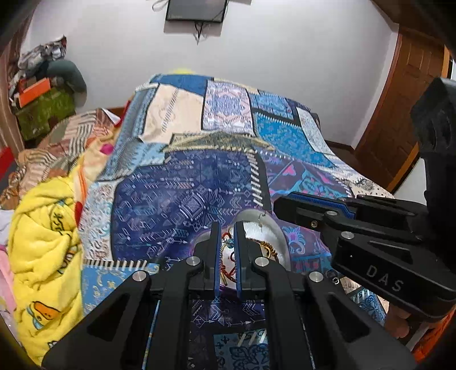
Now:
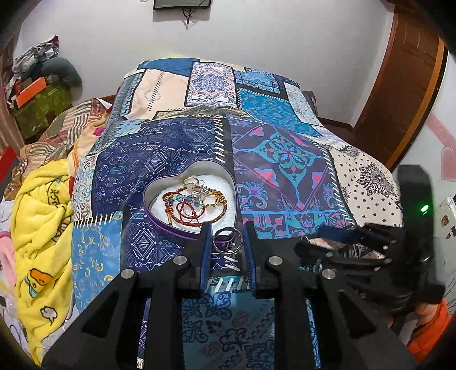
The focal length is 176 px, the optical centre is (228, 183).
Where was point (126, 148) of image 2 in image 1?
[152, 183]
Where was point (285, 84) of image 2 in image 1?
[298, 109]
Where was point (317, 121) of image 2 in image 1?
[328, 150]
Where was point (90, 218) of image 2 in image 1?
[110, 261]
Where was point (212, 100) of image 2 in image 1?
[229, 125]
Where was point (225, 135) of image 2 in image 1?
[260, 174]
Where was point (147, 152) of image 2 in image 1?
[179, 191]
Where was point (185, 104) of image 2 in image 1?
[202, 128]
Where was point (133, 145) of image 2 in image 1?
[160, 180]
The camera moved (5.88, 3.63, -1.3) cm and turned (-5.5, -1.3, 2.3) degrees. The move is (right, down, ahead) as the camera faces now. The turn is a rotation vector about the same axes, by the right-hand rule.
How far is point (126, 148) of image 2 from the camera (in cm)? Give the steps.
In image 1: (152, 183)
Lens distortion: too large to triangulate
Estimated depth ~ 22.9 cm
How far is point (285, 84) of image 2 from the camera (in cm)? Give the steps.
In image 1: (298, 109)
Lens distortion: too large to triangulate
Estimated depth ~ 66.9 cm
